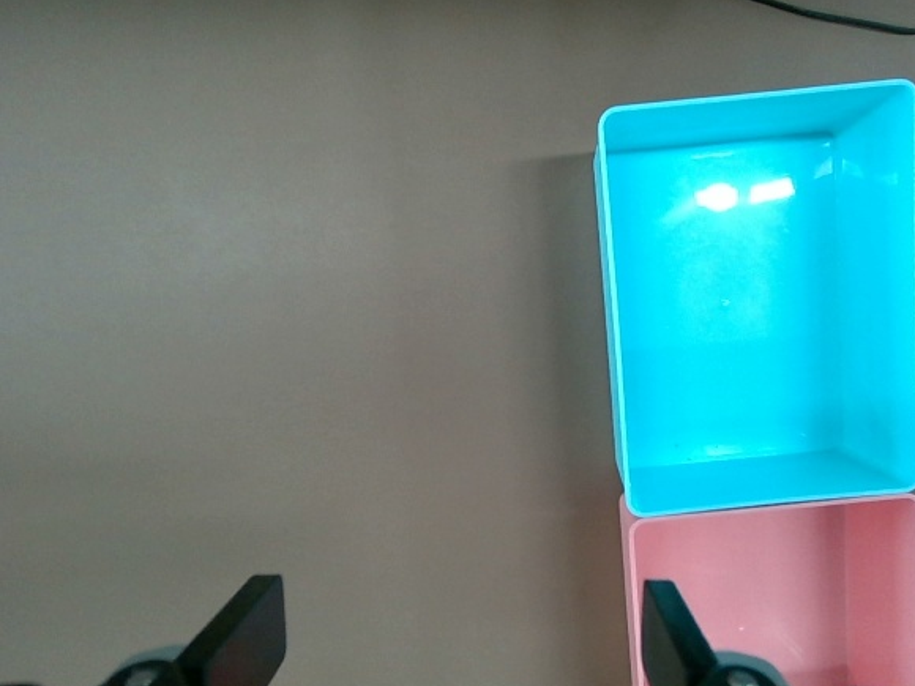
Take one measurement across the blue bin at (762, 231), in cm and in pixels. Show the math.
Real size ≈ 32.2 cm
Opposite edges: (753, 95), (784, 501)
Apparent size = √((784 − 753)² + (501 − 95)²) = 407 px
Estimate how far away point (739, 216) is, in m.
0.562
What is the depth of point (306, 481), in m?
0.592
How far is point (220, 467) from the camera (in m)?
0.591
